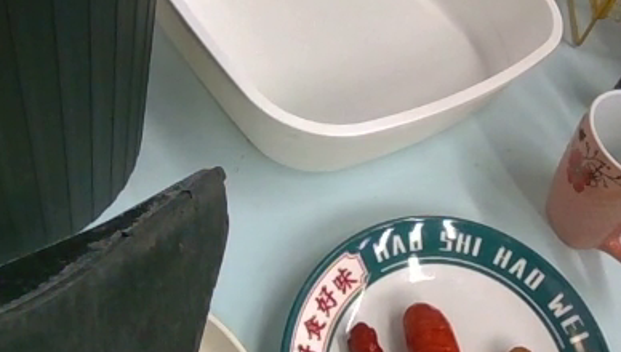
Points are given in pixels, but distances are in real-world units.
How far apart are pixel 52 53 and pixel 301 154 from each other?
0.184m

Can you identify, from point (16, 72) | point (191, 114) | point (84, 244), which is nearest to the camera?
point (84, 244)

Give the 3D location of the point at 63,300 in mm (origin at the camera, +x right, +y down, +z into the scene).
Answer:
(-30, 15, 93)

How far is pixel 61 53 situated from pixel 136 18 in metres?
0.045

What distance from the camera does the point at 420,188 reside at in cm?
49.4

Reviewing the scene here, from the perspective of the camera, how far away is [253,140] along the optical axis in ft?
1.546

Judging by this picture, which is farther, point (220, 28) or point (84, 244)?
point (220, 28)

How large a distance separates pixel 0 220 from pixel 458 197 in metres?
0.283

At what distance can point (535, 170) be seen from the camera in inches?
20.46

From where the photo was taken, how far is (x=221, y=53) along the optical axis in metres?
0.431

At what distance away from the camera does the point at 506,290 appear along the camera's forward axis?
443mm

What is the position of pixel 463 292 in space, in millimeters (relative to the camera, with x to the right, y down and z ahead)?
(98, 74, 441)

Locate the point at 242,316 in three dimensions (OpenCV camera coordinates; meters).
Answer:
(-0.037, 0.079, 0.421)

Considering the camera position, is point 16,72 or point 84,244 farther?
point 16,72

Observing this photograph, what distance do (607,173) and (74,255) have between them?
0.368m

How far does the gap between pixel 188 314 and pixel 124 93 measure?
254mm

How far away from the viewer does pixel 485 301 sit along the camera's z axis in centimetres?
43.9

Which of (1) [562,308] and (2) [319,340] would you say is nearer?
(2) [319,340]

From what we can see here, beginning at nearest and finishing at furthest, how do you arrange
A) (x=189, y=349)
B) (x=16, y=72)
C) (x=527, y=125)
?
1. (x=189, y=349)
2. (x=16, y=72)
3. (x=527, y=125)

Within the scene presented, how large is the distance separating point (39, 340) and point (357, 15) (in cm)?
52.8

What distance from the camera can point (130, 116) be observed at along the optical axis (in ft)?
1.315

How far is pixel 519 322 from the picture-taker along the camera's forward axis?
1.421 feet

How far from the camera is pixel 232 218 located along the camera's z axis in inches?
18.02
